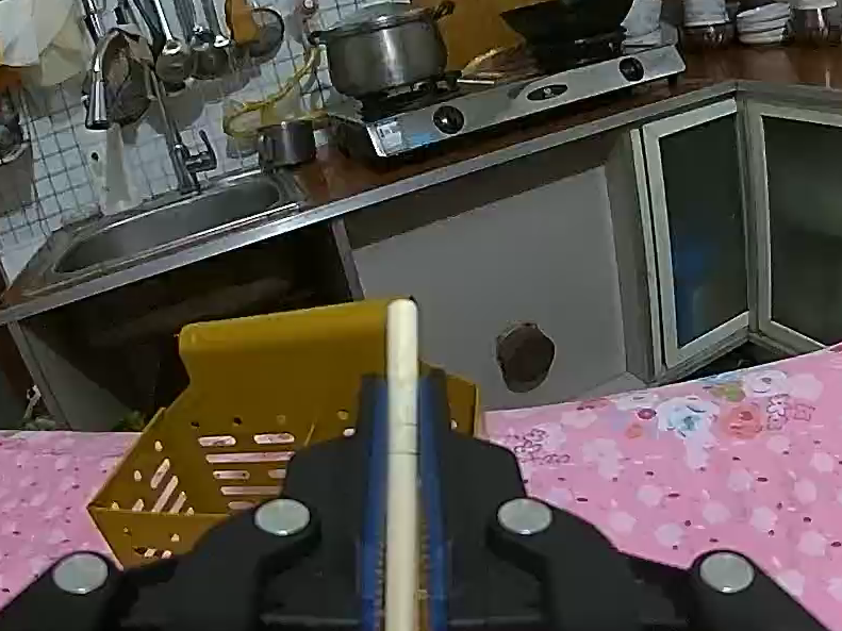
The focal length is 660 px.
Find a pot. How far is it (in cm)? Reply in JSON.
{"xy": [386, 46], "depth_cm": 123.4}
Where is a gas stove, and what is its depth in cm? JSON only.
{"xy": [451, 108], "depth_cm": 115.9}
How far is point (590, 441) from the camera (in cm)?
37.4
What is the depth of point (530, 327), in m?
1.302
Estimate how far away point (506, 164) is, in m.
1.191
